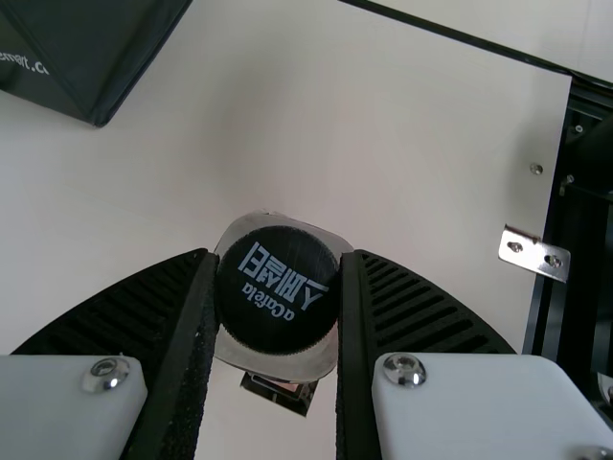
- farther from camera: the surface at (399, 103) or the surface at (47, 50)?
- The surface at (399, 103) is deeper.
- farther from camera: the surface at (331, 86) or the surface at (117, 259)?
- The surface at (331, 86) is deeper.
- farther from camera: the surface at (206, 95) or the surface at (222, 311)?
- The surface at (206, 95) is deeper.
- Estimate the camera's range to the surface at (445, 124).
- About 40.9 centimeters from the camera.
- distance the surface at (399, 103) and the surface at (445, 124)
- Somewhere around 5.5 centimeters.
- How far does the surface at (117, 259) sit from the surface at (47, 50)?
- About 18.4 centimeters, straight-line.
- What is the direct line distance between the surface at (206, 95) and the surface at (222, 311)?
- Just about 34.5 centimeters.
